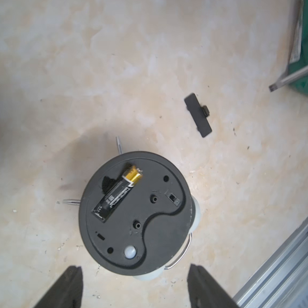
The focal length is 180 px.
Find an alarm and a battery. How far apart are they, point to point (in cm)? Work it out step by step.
Alarm: pixel (145, 221), depth: about 17.8 cm
Battery: pixel (115, 195), depth: about 16.7 cm
Offset across the image: about 3.8 cm
Depth offset = 17.8 - 16.7 = 1.1 cm
Total distance = sqrt(offset across the image^2 + depth offset^2) = sqrt(3.8^2 + 1.1^2) = 4.0 cm
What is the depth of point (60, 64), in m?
0.194
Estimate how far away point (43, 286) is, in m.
0.207
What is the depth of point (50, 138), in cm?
19.7
